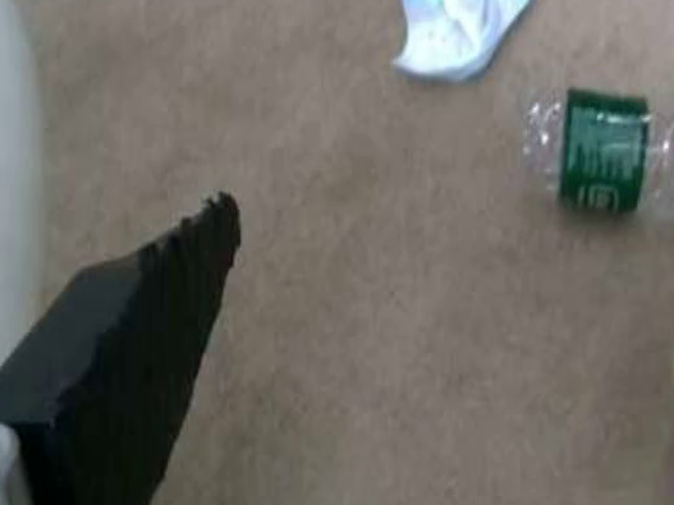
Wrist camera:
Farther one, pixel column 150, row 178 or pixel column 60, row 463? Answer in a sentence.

In terms of distance to the camera, between pixel column 150, row 178 and pixel column 60, row 463 the larger belongs to pixel column 150, row 178.

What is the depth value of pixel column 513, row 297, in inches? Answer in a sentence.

The distance between the lens and pixel column 513, row 297 is 16.1 inches.

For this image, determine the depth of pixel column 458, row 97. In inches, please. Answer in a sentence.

Looking through the camera, pixel column 458, row 97 is about 19.9 inches away.

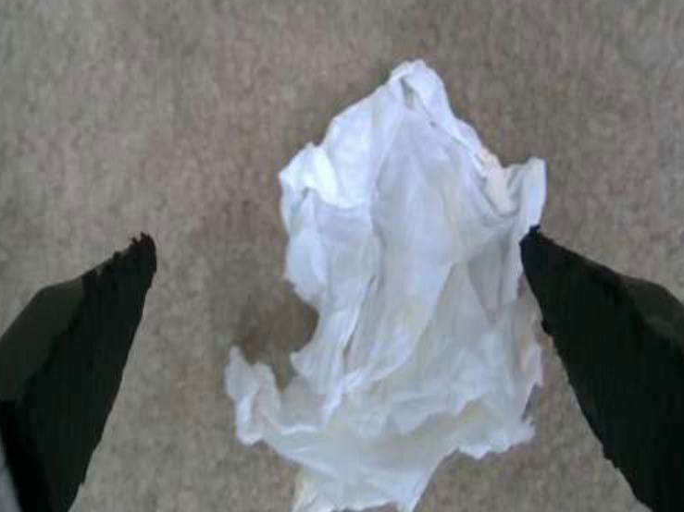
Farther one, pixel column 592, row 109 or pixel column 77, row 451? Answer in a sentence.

In terms of distance to the camera, between pixel column 592, row 109 and pixel column 77, row 451 the larger belongs to pixel column 592, row 109.

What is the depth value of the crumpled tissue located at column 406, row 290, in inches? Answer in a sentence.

The distance between the lens and the crumpled tissue located at column 406, row 290 is 4.8 inches.

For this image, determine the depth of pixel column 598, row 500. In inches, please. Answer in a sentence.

Looking through the camera, pixel column 598, row 500 is about 5.3 inches away.

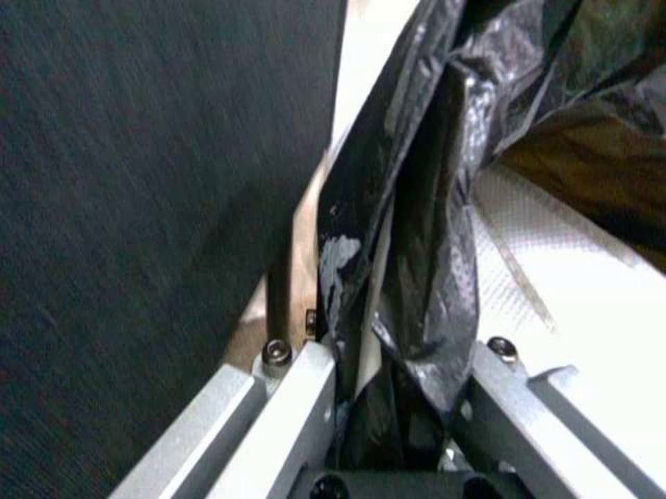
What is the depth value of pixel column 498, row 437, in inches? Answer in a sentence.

The distance between the lens and pixel column 498, row 437 is 2.8 inches.

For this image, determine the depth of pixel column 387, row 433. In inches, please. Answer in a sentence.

Looking through the camera, pixel column 387, row 433 is about 3.0 inches away.

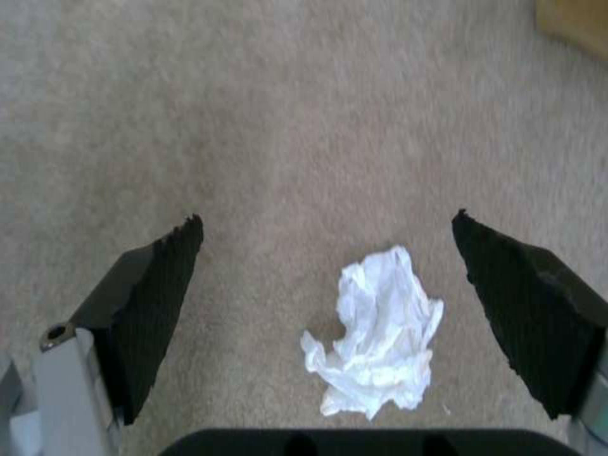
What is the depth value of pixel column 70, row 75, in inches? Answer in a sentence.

The distance between the lens and pixel column 70, row 75 is 11.7 inches.

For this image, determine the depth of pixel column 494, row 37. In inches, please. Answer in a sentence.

Looking through the camera, pixel column 494, row 37 is about 8.5 inches away.

